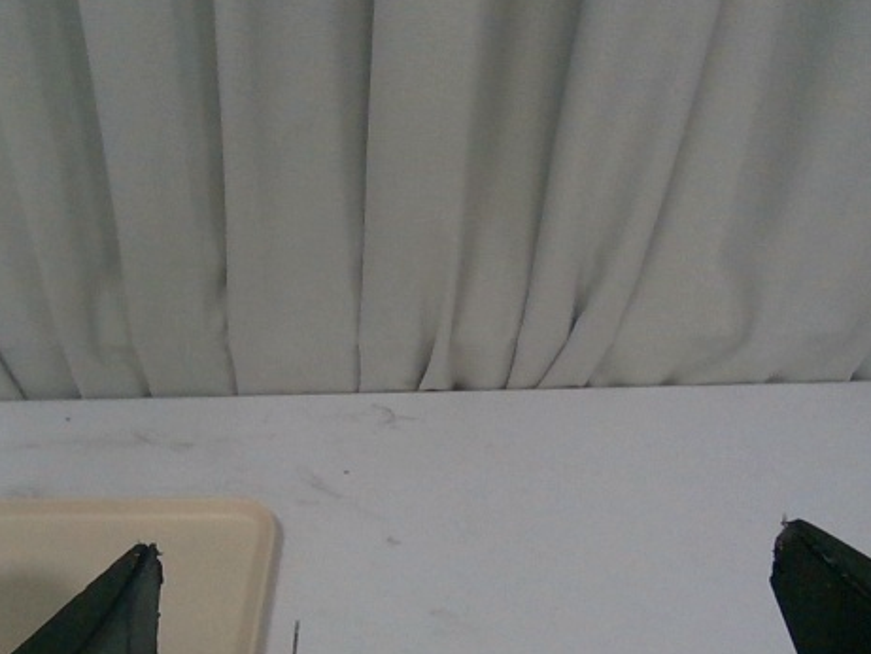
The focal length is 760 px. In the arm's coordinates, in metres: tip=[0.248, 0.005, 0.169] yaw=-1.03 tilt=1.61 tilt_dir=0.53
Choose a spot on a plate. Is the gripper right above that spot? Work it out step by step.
Plate: pixel (206, 579)
Spot straight below the gripper: below the picture
Gap right in the picture: about -0.115 m
Gap up in the picture: about 0.269 m
Picture right, in the arm's axes = (cos(yaw), sin(yaw)) = (cos(-1.03), sin(-1.03)) = (0.515, -0.857)
Picture up, in the arm's axes = (-sin(yaw), cos(yaw)) = (0.857, 0.515)
Move = gap right * picture right + gap up * picture up = -0.115 * (0.515, -0.857) + 0.269 * (0.857, 0.515) = (0.171, 0.237) m
Target = tip + move = (0.248, 0.005) + (0.171, 0.237) = (0.419, 0.242) m
Length of the move = sqrt(0.171^2 + 0.237^2) = 0.292 m
Lined up (within 0.02 m)? 0.292 >= 0.02, so no
